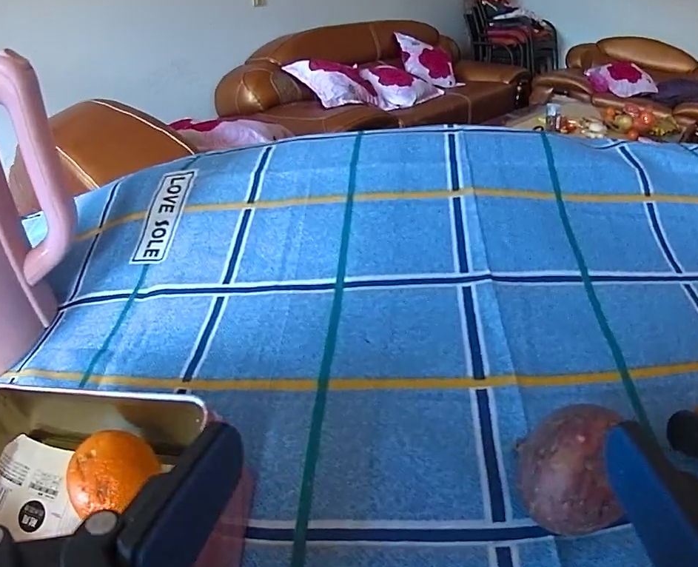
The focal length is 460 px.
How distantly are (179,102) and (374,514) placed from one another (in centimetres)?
249.8

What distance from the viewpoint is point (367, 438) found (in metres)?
0.19

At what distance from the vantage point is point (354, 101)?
82.17 inches

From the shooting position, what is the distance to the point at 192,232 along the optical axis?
334 mm

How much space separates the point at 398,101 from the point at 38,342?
229.6 cm

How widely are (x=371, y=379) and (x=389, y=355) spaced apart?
0.02m

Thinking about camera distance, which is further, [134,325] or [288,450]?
[134,325]

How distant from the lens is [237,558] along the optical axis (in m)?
0.15

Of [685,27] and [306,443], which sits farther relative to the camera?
[685,27]

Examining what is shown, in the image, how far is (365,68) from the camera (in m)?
2.57

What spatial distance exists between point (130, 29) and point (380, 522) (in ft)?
8.06

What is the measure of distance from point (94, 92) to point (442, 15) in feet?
9.86

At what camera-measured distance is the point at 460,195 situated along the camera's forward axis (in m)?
0.32

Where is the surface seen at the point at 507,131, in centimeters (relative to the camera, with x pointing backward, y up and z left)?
(-35.1, 13.1, -13.0)

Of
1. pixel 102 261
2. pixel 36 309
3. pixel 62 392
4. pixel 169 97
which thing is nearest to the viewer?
pixel 62 392

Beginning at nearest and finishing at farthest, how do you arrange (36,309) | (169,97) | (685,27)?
(36,309), (169,97), (685,27)

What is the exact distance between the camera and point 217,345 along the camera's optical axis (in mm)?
258

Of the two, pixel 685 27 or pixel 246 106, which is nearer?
pixel 246 106

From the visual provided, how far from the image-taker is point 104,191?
0.39m

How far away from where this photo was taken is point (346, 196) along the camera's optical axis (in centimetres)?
33.2

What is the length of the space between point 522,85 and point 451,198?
129.19 inches

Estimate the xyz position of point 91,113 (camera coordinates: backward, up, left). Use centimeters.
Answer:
(-102.1, 45.3, 71.3)

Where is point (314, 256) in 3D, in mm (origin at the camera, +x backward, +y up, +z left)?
(-302, 18, 23)
